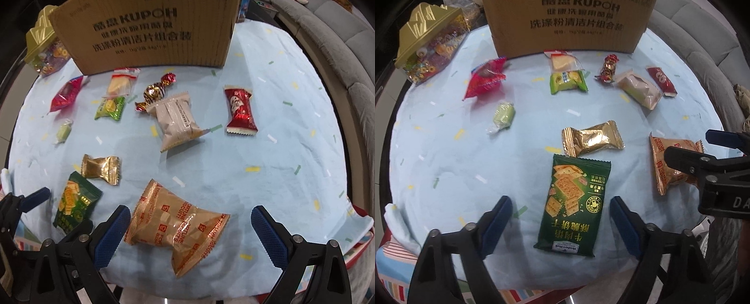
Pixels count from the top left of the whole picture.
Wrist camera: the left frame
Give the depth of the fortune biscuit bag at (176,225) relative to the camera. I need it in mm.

103 millimetres

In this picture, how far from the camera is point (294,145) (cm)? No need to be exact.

15 centimetres

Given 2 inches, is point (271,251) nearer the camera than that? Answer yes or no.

no

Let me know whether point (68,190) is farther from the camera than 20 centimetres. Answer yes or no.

no

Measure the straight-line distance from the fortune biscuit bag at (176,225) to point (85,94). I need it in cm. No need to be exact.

23 centimetres

